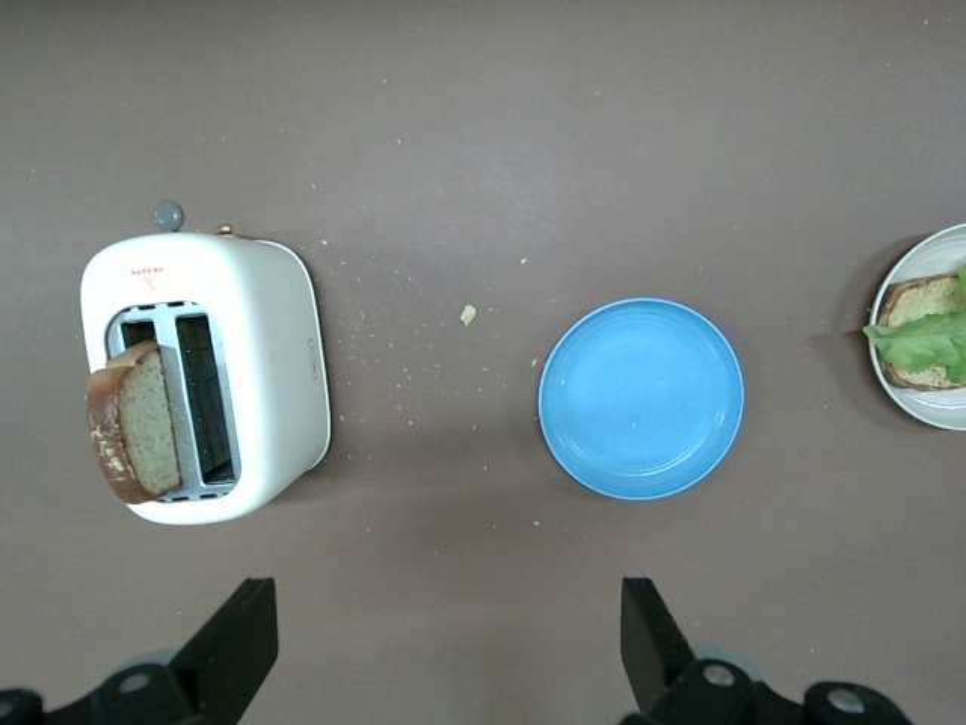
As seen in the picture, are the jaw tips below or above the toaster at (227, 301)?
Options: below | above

below

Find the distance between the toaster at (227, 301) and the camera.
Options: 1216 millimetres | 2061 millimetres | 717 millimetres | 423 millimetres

423 millimetres

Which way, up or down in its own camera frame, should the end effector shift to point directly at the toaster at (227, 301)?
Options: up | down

up

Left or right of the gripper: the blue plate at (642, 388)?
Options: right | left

right

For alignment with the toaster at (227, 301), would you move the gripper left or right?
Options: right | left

left

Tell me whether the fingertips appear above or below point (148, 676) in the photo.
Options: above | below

above

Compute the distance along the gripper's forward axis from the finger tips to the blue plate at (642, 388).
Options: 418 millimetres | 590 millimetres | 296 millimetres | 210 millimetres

418 millimetres

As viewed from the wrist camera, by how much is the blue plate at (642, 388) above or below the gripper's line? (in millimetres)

Up: 6 millimetres.

